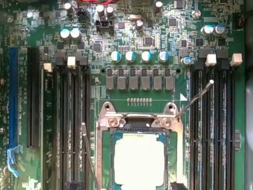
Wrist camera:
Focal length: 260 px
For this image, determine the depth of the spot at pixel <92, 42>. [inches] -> It's 9.3 inches away.
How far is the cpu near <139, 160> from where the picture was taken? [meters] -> About 0.228 meters.
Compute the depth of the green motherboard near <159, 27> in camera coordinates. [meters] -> The camera is 0.235 meters from the green motherboard near <159, 27>.
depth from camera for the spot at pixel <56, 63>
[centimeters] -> 21.7 centimeters from the camera.
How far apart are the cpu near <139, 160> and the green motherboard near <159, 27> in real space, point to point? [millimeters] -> Straight line: 118 millimeters.
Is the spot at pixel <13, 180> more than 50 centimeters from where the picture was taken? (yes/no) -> no
